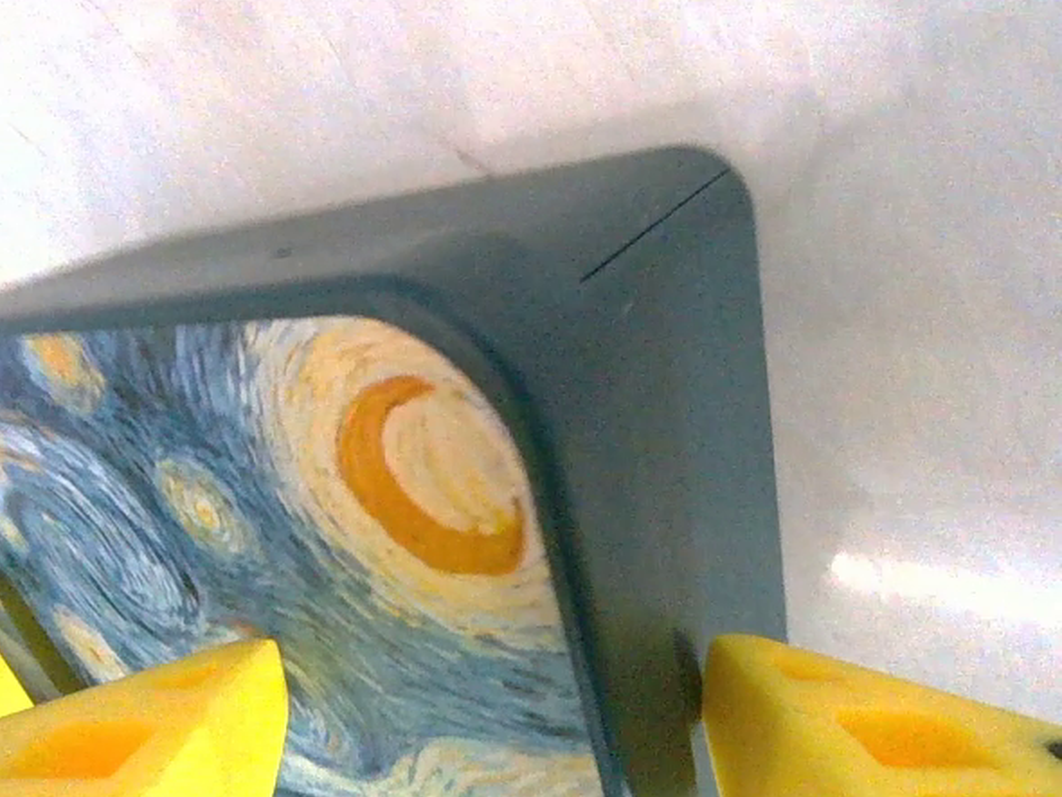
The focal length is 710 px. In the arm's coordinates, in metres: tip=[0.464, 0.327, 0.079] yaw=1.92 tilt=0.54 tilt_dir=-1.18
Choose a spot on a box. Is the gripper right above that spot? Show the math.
Box: pixel (450, 495)
Spot straight below the gripper: (488, 673)
Offset right in the picture ≈ 0.002 m
Offset up in the picture ≈ 0.035 m
Picture right, in the arm's axes = (cos(yaw), sin(yaw)) = (cos(1.92), sin(1.92)) = (-0.342, 0.940)
Picture up, in the arm's axes = (-sin(yaw), cos(yaw)) = (-0.940, -0.342)
Move = offset right × picture right + offset up × picture up = 0.002 × (-0.342, 0.940) + 0.035 × (-0.940, -0.342) = (-0.034, -0.010) m
Target = tip + move = (0.464, 0.327) + (-0.034, -0.010) = (0.430, 0.317) m
Length of the move = √((-0.034)² + (-0.010)²) = 0.035 m
Lined up (within 0.02 m)? 0.035 ≥ 0.02, so no
